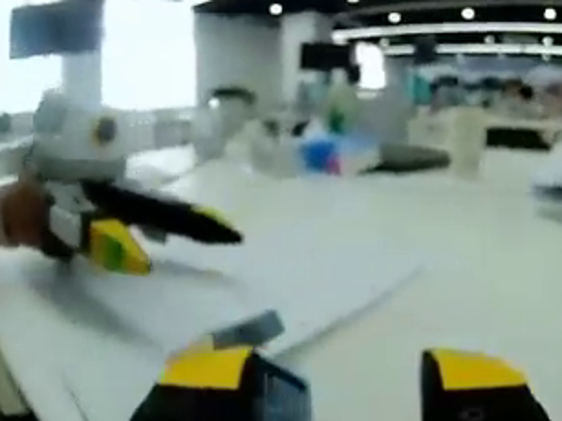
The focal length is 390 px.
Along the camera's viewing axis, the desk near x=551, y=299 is 0.23 metres out.
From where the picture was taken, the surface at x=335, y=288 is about 0.29 metres away.
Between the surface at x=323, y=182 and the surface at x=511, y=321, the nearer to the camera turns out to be the surface at x=511, y=321.
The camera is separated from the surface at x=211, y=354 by 0.10 metres.
